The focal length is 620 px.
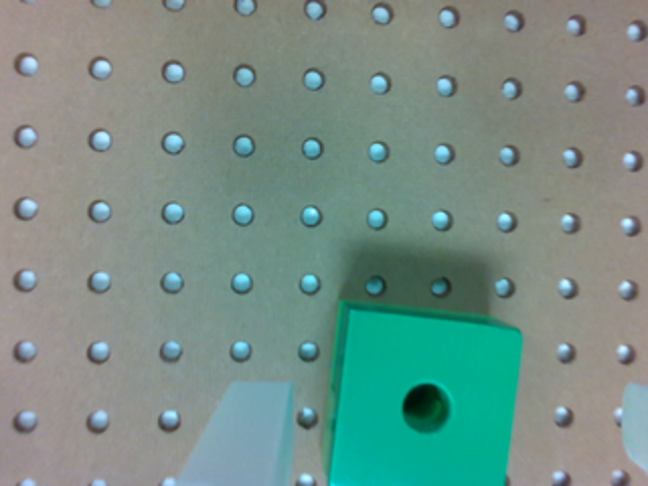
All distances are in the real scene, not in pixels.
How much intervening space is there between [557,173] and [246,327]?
135 millimetres

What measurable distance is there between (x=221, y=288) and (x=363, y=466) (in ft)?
0.266

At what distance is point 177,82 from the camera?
22.9cm

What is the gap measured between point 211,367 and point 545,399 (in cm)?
13.2

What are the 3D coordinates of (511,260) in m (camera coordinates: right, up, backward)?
(0.073, -0.007, -0.245)

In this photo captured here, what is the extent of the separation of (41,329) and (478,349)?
6.12 inches

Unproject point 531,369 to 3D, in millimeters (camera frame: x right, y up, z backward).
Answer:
(82, -51, -247)

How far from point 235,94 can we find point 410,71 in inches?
2.62

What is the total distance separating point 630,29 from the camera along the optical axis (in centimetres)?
24.7

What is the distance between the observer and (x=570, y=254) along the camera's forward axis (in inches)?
9.73

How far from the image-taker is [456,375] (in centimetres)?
21.2

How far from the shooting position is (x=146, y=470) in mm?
233

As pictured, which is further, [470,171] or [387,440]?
[470,171]

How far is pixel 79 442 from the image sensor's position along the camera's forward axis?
0.229 meters

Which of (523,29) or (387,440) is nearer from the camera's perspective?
(387,440)

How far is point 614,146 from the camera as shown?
0.248m

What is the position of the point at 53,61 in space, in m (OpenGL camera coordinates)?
(-0.097, 0.064, -0.223)

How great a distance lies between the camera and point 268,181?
0.233 meters

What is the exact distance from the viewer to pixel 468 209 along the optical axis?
24.2cm

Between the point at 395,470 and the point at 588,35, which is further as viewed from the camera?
the point at 588,35

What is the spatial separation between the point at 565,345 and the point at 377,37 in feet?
0.463
